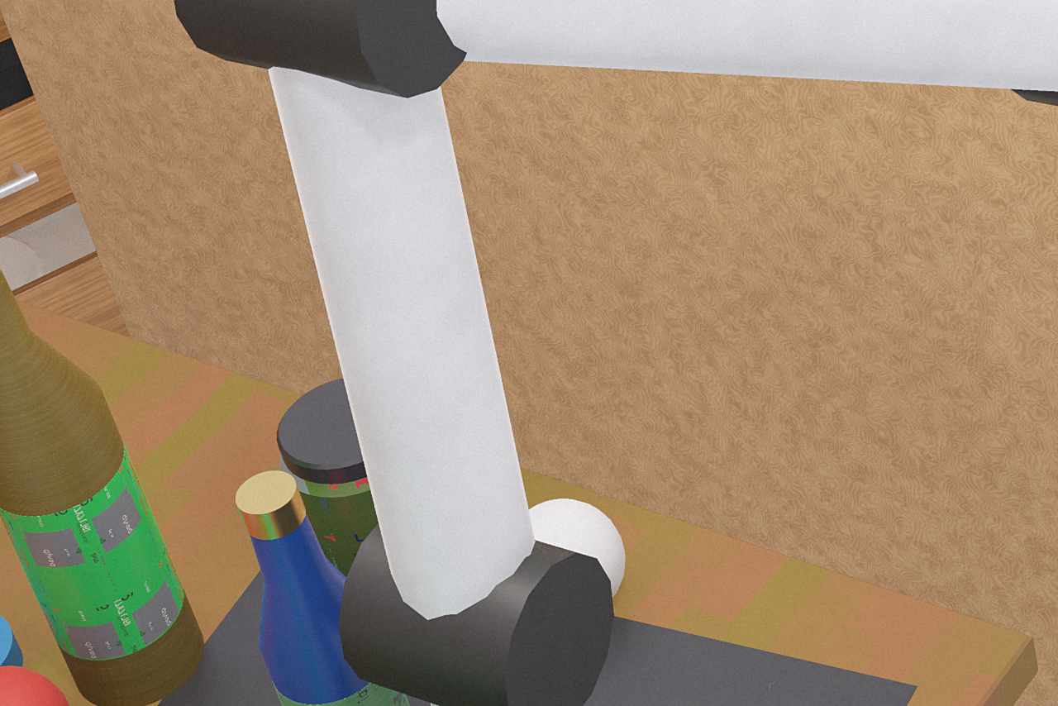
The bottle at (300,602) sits 4.9 ft from the camera.
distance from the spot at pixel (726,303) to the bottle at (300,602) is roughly 2.4 ft
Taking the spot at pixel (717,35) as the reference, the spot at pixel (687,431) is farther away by 3.3 ft.
